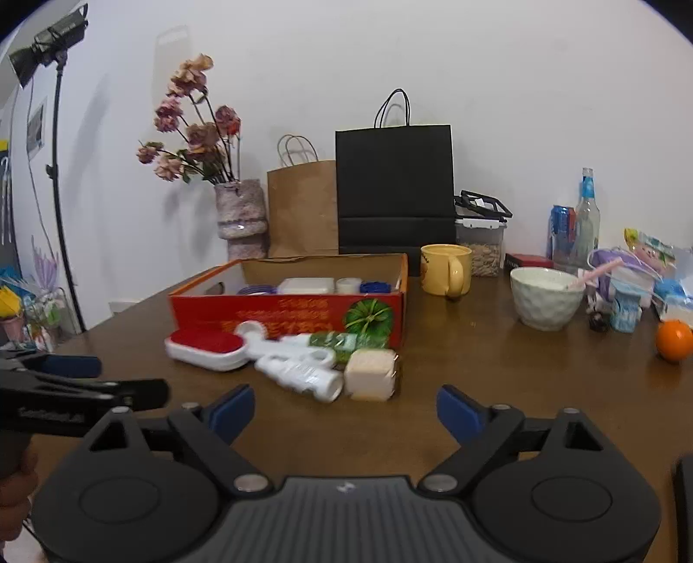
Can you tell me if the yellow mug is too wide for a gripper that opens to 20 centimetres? nope
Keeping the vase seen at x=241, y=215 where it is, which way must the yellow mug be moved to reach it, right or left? left
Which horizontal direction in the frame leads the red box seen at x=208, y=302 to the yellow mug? right
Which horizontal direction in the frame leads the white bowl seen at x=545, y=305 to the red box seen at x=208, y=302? left
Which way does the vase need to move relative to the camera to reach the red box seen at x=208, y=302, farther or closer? closer
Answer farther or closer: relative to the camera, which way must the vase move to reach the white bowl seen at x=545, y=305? closer
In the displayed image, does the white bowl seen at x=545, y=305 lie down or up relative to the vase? down
